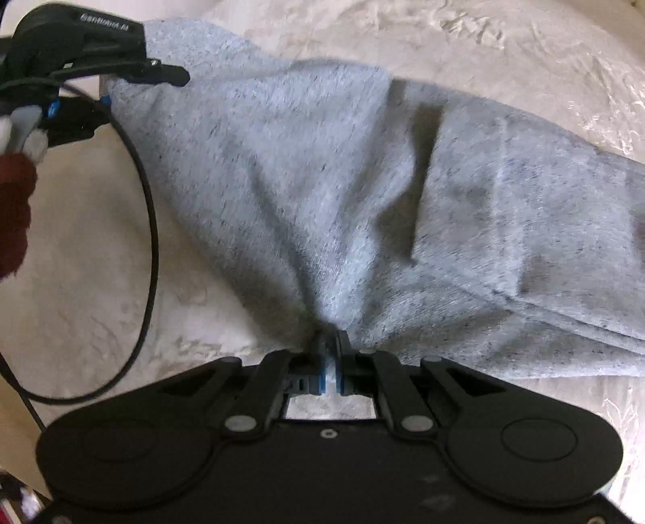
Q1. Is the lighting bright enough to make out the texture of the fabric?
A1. Yes, the light is bright enough to show the fabric's speckled texture.

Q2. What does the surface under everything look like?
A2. pale, wrinkled and slightly shiny

Q3. Can you tell how far the point at (440, 213) is from the camera?
A3. about 6.3 inches

Q4. I'd like the distance from the camera to the point at (294, 103).
A4. about 7.3 inches

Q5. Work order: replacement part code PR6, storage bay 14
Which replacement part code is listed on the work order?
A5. PR6

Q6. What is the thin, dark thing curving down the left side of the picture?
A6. a black cable

Q7. Say whether the point at (503, 48) is located less than 6 inches from the camera that shot this. Yes or no?
A7. no

Q8. how much farther is the point at (204, 280) compared to the point at (468, 246)
A8. about 1.2 inches

